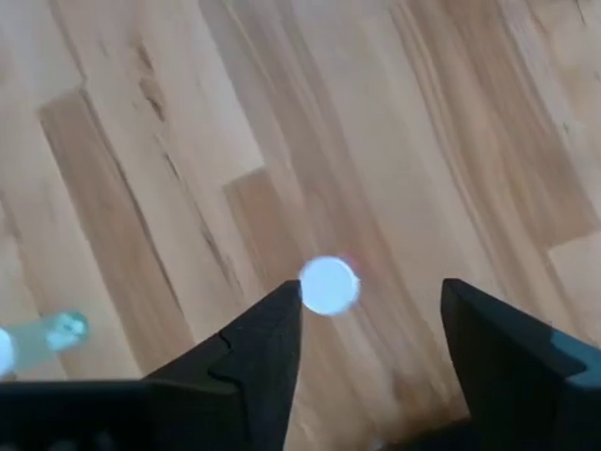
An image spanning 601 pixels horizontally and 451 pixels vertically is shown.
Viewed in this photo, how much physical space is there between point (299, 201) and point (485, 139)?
0.380ft

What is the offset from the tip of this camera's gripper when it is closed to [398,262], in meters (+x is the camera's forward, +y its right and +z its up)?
(0.132, 0.038, -0.004)

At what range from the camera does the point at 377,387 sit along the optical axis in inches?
9.61

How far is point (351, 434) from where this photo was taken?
24.9 cm

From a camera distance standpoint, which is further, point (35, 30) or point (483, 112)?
point (35, 30)

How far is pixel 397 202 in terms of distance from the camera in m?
0.239

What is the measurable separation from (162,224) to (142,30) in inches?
4.99

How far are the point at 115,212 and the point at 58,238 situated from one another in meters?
0.046

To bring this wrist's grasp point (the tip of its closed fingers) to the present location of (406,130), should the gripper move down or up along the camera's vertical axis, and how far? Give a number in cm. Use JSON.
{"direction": "up", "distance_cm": 7.5}

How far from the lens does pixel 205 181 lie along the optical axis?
26.5cm

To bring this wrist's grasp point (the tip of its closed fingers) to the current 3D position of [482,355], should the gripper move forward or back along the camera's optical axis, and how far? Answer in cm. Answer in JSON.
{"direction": "back", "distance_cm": 2.9}

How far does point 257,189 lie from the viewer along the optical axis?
25.8 cm

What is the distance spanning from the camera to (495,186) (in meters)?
0.226

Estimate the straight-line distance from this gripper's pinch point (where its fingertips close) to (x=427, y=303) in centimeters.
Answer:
14.3

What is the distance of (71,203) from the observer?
0.940ft

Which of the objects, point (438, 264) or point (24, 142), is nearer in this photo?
point (438, 264)

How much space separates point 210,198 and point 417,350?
0.521 ft

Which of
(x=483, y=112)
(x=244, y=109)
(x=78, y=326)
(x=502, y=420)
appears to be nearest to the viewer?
(x=502, y=420)

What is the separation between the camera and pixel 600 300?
21.4 cm

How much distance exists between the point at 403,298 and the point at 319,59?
6.06 inches

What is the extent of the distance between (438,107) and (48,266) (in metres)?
0.277

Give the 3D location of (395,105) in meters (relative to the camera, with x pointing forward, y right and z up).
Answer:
(0.238, 0.057, 0.071)

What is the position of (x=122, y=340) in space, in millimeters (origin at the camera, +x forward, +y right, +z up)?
(281, -118, -76)

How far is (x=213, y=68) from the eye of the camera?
10.34 inches

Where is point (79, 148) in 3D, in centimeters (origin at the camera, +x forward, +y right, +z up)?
(28.4, -14.6, 5.1)

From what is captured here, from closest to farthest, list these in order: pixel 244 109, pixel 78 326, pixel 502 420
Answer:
1. pixel 502 420
2. pixel 244 109
3. pixel 78 326

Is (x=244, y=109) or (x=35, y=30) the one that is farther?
(x=35, y=30)
